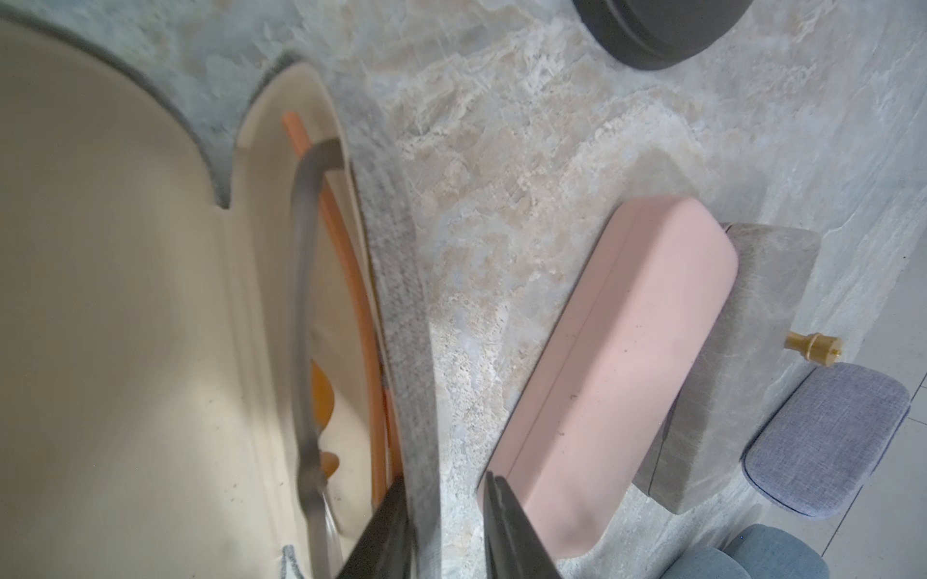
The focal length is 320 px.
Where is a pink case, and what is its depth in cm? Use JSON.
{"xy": [654, 284], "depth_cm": 12.4}
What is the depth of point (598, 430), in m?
0.133
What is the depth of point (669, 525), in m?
0.261
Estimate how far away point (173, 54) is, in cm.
7.5
